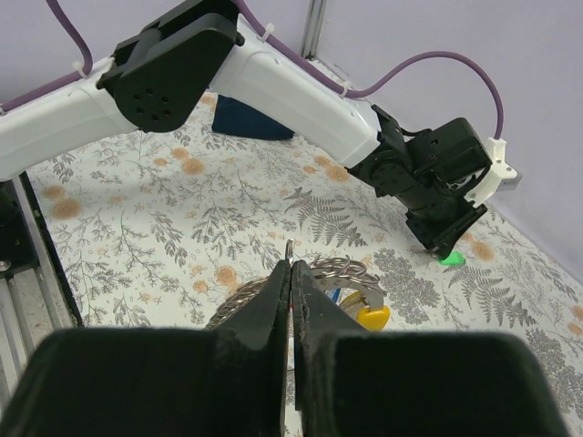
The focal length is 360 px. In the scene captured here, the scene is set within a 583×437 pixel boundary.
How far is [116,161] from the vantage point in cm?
59.2

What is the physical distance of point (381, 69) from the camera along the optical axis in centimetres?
83.0

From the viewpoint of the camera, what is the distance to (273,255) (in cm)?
53.6

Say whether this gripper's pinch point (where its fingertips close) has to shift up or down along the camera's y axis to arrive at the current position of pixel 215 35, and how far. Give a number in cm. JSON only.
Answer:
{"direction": "up", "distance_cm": 15.8}

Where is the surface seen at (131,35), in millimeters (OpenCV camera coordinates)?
(-325, -374, 703)

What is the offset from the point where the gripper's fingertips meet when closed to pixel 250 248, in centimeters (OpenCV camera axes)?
(-6.6, 2.0, 38.7)

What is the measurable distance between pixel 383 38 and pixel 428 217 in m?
0.51

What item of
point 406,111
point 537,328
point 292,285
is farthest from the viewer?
point 406,111

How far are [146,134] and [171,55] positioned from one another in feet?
1.36

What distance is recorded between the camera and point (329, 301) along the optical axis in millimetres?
98

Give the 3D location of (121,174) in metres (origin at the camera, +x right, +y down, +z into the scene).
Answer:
(-0.282, -0.079, 0.578)

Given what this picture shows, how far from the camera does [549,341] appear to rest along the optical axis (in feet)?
1.74

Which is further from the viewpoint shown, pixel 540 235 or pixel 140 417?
pixel 540 235

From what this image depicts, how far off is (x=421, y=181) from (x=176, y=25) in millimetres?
312

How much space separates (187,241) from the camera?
522 millimetres

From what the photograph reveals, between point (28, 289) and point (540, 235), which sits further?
point (540, 235)

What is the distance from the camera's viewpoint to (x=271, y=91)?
1.055 ft

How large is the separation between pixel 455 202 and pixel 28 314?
1.826ft

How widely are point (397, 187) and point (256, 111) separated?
37.4 centimetres

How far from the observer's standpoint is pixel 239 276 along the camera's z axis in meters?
0.50

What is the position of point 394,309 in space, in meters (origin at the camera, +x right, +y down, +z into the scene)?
(0.145, 0.126, 0.517)

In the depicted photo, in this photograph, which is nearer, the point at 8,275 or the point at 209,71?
the point at 209,71

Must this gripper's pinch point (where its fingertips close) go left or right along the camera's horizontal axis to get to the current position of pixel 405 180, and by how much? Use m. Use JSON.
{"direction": "right", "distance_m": 0.131}

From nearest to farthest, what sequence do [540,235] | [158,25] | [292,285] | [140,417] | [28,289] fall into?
[140,417], [292,285], [158,25], [28,289], [540,235]

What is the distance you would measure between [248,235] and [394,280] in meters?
0.24

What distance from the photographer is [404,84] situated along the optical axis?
31.14 inches

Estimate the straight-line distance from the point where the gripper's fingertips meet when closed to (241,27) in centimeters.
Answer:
22.9
